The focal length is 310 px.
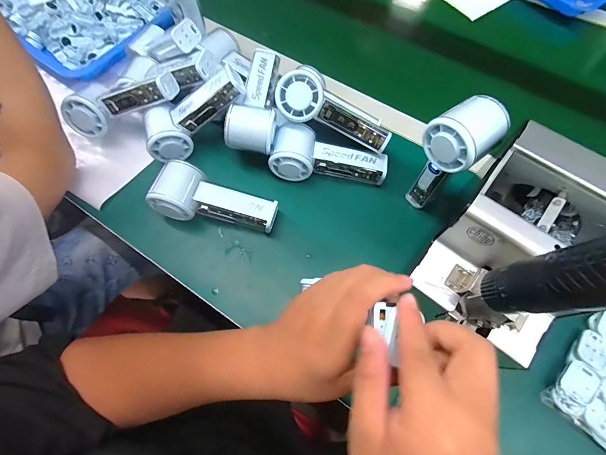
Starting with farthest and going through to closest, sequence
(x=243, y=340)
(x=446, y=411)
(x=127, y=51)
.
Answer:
(x=127, y=51) → (x=243, y=340) → (x=446, y=411)

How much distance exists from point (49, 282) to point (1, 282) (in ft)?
0.173

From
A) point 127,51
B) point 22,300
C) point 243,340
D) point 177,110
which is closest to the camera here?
point 243,340

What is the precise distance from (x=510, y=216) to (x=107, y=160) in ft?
1.664

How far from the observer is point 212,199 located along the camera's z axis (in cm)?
38.1

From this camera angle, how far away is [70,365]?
263 mm

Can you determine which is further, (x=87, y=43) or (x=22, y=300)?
(x=87, y=43)

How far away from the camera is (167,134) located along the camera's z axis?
393 millimetres

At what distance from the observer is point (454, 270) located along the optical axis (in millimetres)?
299

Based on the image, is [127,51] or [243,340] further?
[127,51]

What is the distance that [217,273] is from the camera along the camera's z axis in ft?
1.242

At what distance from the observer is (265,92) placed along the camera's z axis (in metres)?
0.412

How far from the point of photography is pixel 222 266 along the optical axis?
15.02 inches

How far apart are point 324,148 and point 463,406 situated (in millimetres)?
320

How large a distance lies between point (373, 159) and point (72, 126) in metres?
0.409

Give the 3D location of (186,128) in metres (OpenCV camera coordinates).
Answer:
(-0.155, -0.131, 0.409)

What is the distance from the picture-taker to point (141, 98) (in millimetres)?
403

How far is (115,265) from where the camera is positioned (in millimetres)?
574

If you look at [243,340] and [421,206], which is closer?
[243,340]

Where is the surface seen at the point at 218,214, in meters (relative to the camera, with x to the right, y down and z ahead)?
(-0.105, -0.017, 0.385)

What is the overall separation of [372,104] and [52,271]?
464 mm

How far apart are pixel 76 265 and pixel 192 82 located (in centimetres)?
37.0

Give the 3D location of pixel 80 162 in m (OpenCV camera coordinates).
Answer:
(-0.315, -0.092, 0.436)
